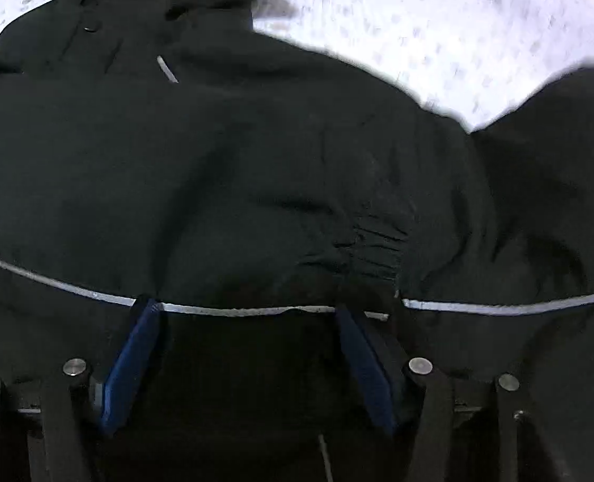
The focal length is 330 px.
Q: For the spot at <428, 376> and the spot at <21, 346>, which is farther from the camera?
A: spot at <21, 346>
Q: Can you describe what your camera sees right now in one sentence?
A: A dark garment with thin pale piping and a gathered patch is spread over a white patterned cloth, with gripper fingers reaching over it from the bottom of the view.
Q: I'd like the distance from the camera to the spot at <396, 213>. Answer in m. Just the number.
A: 0.152
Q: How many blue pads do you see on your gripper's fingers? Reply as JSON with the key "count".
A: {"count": 2}
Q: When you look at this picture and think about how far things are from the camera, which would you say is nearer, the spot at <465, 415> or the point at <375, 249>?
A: spot at <465, 415>
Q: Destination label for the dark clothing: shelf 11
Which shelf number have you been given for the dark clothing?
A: The dark clothing goes to shelf 11.
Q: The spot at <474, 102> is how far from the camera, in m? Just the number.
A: 0.254
